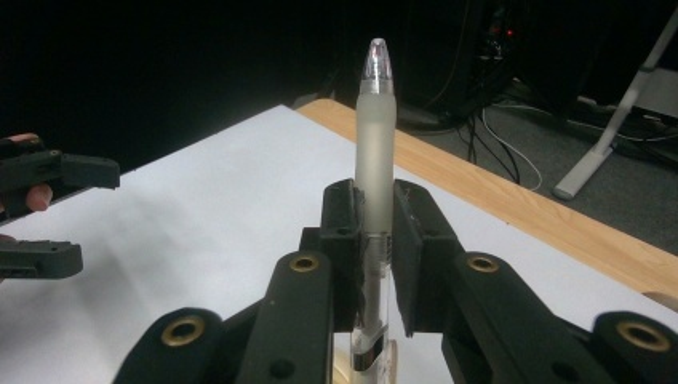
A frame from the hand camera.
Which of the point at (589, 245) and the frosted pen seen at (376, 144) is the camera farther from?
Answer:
The point at (589, 245).
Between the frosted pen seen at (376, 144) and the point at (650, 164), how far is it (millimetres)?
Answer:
Approx. 1855 millimetres.
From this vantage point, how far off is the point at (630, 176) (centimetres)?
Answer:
Approx. 137.2 centimetres.
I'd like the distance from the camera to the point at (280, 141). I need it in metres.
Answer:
Approx. 0.508 metres.
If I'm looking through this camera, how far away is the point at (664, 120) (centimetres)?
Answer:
Approx. 153.5 centimetres.
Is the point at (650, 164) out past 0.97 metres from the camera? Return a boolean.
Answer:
True
